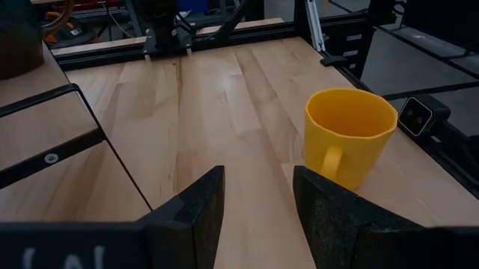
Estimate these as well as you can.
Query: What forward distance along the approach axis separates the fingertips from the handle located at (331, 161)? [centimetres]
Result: about 10.1 centimetres
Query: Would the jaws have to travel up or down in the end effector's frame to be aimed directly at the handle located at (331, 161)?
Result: down
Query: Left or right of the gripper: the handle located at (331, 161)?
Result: right
